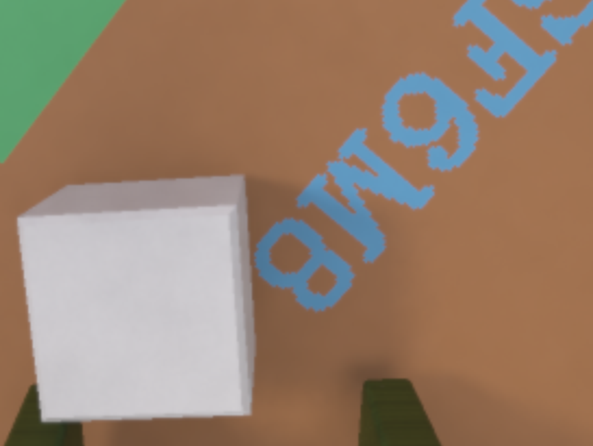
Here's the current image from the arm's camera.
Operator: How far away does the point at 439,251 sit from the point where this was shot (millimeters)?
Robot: 143 millimeters
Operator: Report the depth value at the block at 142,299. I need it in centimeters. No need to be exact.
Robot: 11 centimeters
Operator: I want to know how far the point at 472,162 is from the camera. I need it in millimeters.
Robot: 140 millimeters
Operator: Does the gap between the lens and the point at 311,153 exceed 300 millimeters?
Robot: no
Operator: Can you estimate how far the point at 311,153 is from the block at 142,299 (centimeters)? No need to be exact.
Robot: 4 centimeters
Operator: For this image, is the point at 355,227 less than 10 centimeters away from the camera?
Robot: no
